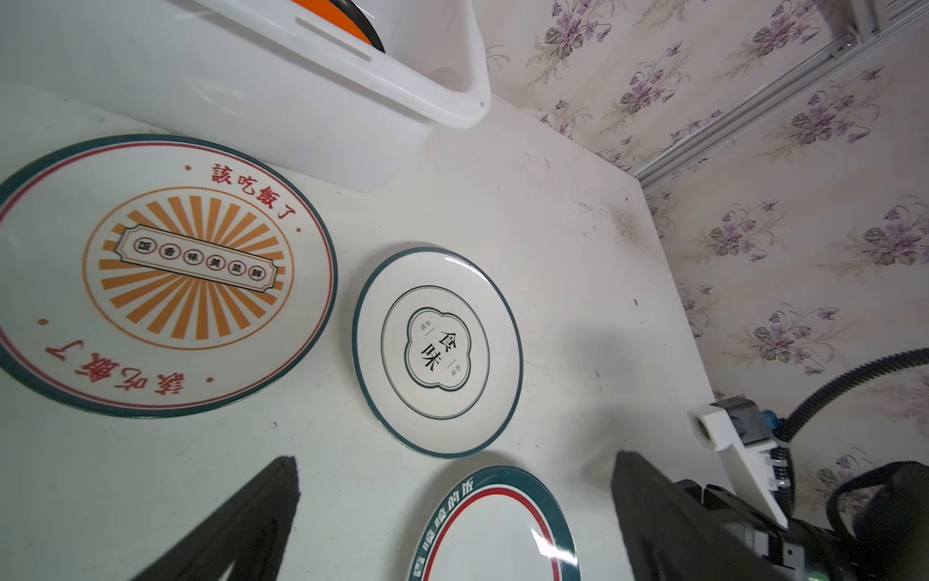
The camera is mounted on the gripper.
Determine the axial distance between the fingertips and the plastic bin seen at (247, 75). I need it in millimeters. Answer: Approximately 170 mm
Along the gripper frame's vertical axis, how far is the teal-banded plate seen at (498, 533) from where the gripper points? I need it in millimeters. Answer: 219 mm down
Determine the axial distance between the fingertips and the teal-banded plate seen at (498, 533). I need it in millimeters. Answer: Approximately 101 mm
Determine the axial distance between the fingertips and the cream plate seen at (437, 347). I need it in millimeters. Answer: Approximately 186 mm
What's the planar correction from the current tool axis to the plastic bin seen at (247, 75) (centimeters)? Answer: 12.5 cm to the left / 10.7 cm up
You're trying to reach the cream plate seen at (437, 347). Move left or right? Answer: Left
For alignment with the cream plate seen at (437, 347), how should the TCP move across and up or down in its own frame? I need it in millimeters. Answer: 16 mm to the left / 95 mm down
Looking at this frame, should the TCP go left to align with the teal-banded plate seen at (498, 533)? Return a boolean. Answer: False
